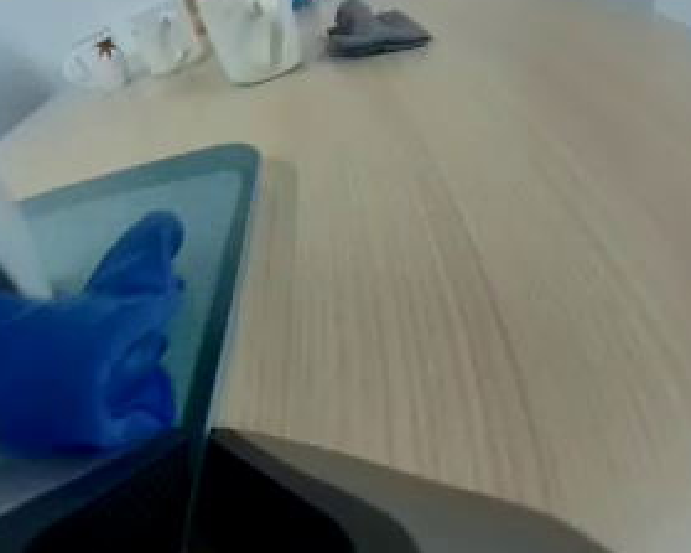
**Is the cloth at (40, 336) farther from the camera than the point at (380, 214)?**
no

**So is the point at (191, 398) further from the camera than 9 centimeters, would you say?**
yes

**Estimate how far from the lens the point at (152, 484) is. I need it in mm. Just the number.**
78

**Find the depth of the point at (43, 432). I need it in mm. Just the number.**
66

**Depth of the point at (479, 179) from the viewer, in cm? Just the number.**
17.5

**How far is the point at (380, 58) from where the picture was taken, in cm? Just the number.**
30.2

